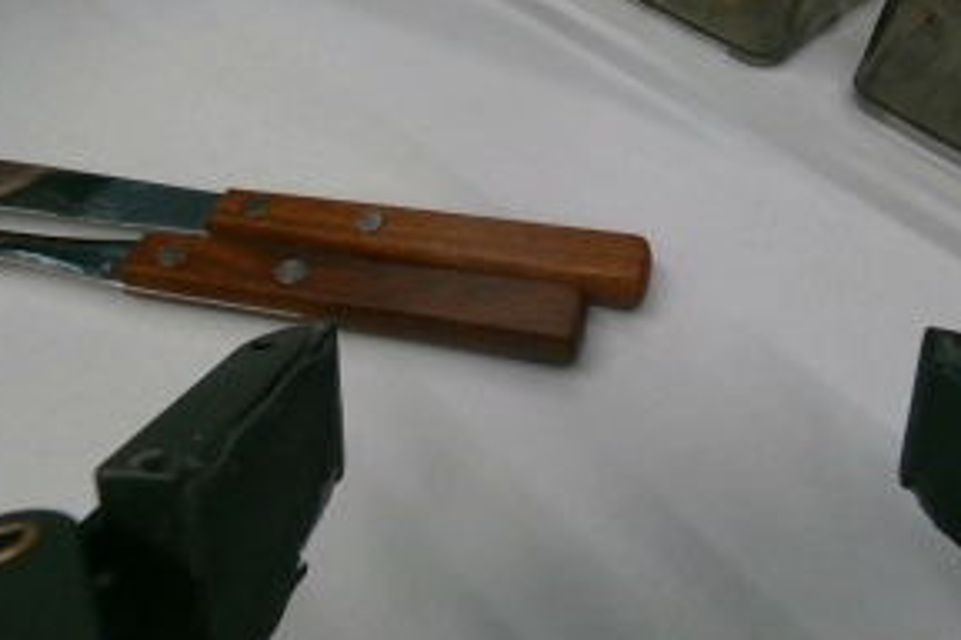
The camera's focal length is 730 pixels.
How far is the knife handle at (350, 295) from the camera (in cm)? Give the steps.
Real size ≈ 9.7 cm
Opposite edges: (126, 263), (582, 328)
Apparent size = √((582 − 126)² + (328 − 263)²) = 461 px
Depth = focal length × real size ÷ apparent size = 730 × 9.7 ÷ 461 = 15.4 cm
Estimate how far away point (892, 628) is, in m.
0.118
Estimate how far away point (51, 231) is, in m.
0.162
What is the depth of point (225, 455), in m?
0.065
